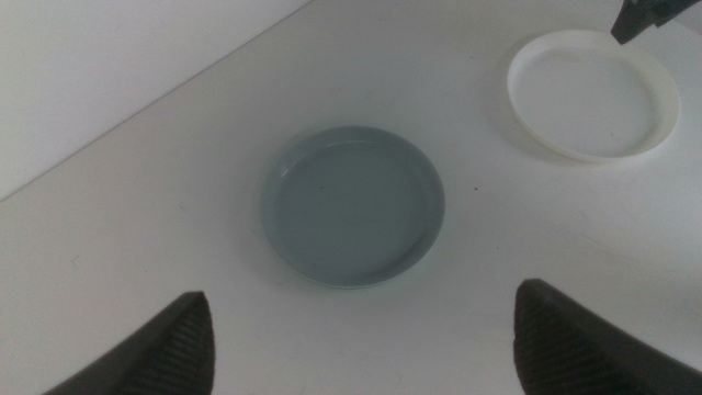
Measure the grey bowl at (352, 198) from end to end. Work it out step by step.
True span ≈ 19.2 cm
Edges: (261, 206), (443, 206)
Span in the image = 443 - 261 = 182 px
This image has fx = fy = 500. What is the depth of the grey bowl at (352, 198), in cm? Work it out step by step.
Depth = focal length × true span / span in the image = 500 × 19.2 / 182 = 52.7 cm
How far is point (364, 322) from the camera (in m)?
0.46
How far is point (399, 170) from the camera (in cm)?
55.0
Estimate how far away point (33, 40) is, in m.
0.46
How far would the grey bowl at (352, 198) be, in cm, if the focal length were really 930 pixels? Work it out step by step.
Depth = focal length × true span / span in the image = 930 × 19.2 / 182 = 98.1 cm
